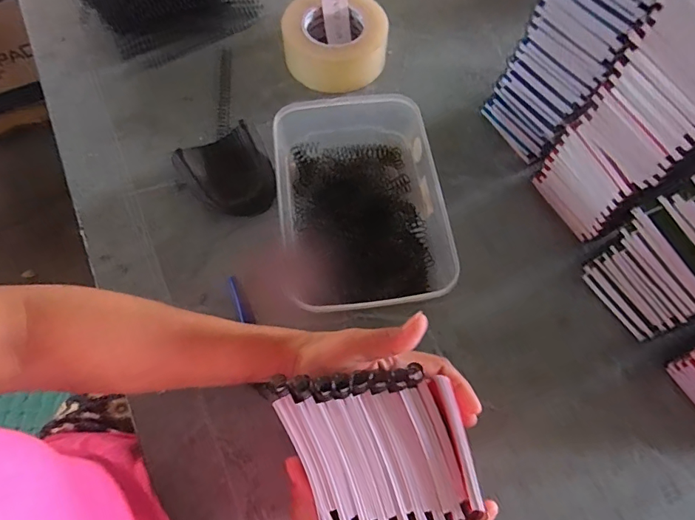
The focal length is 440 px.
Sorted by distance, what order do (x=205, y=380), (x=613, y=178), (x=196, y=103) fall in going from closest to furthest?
(x=205, y=380)
(x=613, y=178)
(x=196, y=103)

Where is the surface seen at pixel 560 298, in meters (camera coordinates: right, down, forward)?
(0.225, 0.041, 0.465)

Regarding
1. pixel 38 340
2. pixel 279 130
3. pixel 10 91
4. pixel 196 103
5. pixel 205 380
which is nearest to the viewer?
pixel 38 340

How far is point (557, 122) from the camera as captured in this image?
47.2 centimetres

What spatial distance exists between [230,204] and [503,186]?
12.55 inches

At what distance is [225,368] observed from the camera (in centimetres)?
32.4

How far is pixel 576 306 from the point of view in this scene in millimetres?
462

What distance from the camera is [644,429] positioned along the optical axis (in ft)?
1.347

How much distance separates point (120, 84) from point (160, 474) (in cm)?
47.4

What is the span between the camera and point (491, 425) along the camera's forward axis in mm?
410

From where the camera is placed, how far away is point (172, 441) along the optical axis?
0.402 m

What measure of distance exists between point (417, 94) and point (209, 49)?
0.284 m

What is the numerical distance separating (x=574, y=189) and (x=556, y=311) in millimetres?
128

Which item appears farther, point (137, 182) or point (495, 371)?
point (137, 182)

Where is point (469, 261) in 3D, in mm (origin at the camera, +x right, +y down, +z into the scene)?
(131, 1, 473)

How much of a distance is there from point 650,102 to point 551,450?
0.311 metres

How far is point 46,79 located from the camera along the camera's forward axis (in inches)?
22.53

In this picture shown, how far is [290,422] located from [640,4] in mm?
416

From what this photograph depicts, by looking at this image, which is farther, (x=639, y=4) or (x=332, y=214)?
(x=332, y=214)

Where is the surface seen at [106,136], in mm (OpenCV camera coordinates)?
(-301, -154, 549)

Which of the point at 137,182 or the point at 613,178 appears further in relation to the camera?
the point at 137,182

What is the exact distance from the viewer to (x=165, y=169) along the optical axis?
0.520 meters

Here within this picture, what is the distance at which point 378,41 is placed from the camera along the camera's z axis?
53.9cm
